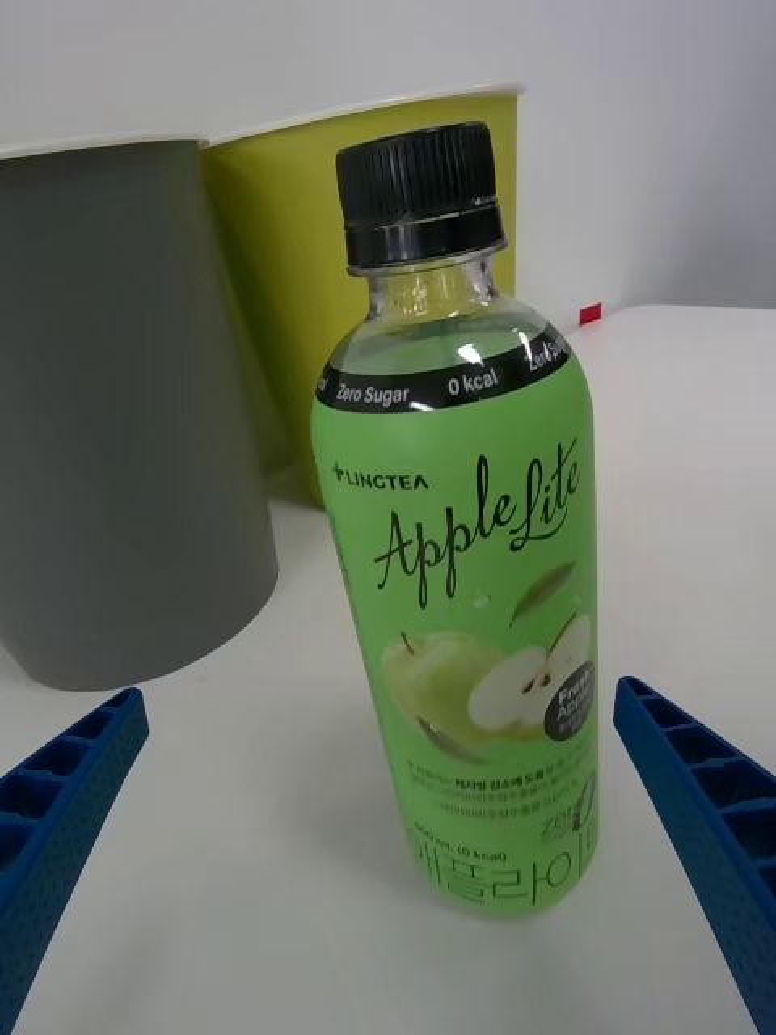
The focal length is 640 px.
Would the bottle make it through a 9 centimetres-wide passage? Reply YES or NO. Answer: YES
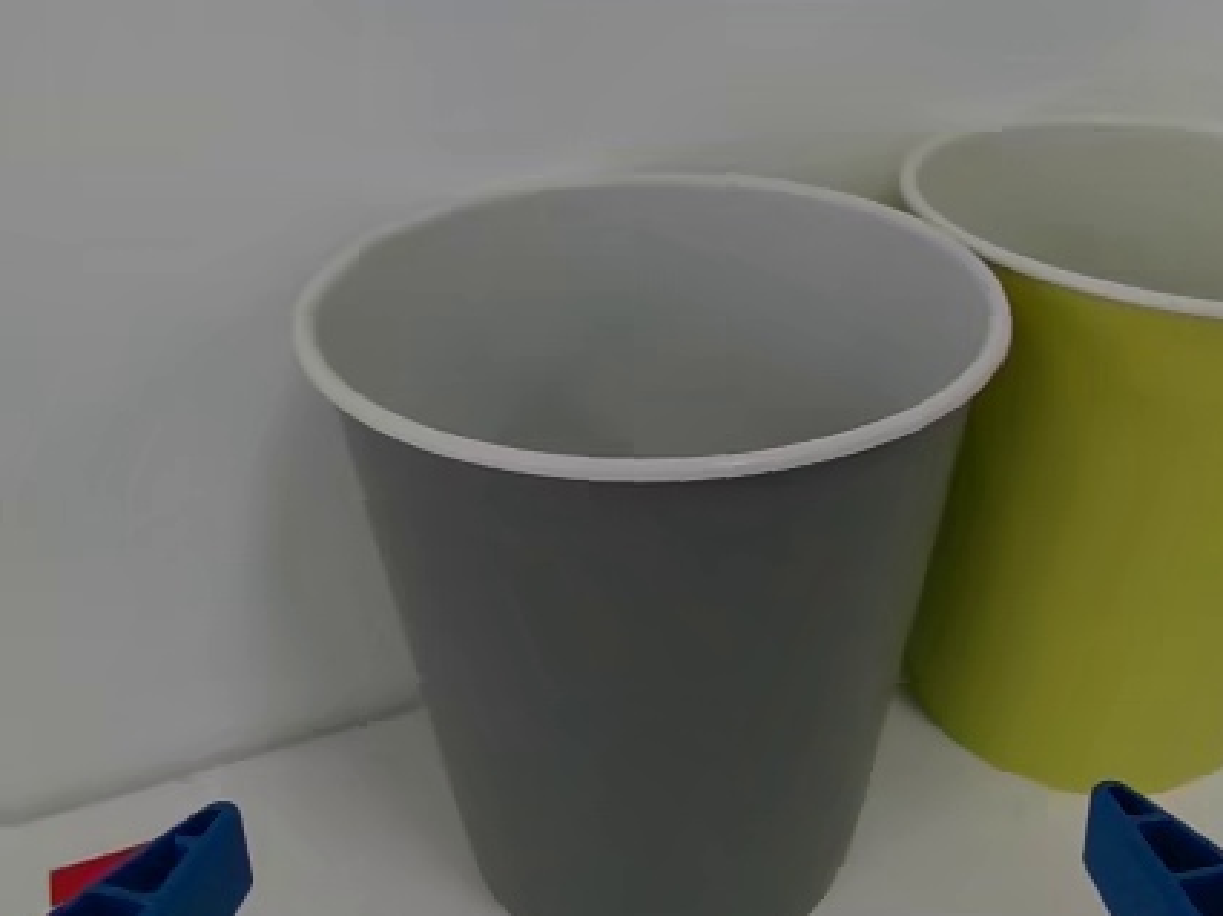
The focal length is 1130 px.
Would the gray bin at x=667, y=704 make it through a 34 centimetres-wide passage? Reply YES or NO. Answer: YES
